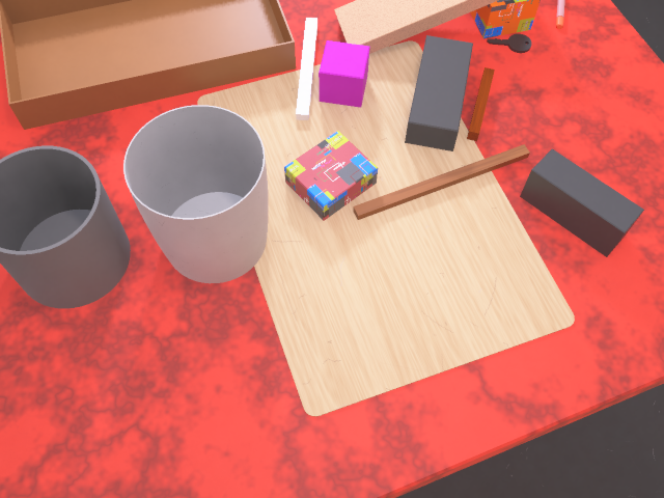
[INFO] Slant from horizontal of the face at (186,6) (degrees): 0
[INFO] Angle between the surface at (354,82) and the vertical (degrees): 2
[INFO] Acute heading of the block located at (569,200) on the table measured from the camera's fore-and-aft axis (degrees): 48
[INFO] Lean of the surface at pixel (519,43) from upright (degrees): 90
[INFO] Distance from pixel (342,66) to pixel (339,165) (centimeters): 10.1
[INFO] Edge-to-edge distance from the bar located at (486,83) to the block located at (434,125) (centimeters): 1.0
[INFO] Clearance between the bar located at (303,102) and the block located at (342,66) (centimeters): 0.8
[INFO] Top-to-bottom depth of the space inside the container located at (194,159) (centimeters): 10.8
